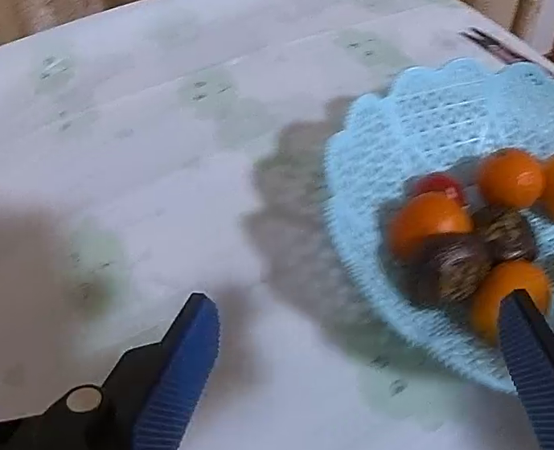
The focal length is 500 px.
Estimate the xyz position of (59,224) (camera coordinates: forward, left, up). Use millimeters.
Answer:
(283, 134, -3)

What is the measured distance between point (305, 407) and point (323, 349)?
0.03m

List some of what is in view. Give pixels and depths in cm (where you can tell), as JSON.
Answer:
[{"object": "table", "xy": [58, 219], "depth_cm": 28.6}, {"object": "small red fruit", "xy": [439, 185]}]

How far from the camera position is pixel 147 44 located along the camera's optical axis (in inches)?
15.55

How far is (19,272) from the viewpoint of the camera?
0.26 m

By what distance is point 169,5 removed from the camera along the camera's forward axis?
415mm

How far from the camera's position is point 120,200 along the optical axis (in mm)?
293

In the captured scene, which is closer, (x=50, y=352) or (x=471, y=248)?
(x=471, y=248)

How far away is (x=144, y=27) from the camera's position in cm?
40.5

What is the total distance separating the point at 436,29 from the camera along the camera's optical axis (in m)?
0.40

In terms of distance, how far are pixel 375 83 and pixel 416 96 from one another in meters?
0.09

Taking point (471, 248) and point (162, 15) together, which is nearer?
point (471, 248)

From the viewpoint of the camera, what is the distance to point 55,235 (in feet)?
0.92

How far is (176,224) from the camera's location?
281mm

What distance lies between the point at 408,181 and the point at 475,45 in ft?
0.65

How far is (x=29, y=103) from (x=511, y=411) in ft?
1.28

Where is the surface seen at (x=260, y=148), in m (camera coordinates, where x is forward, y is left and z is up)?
(0.314, 0.011, 0.049)

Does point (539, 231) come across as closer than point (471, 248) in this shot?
No
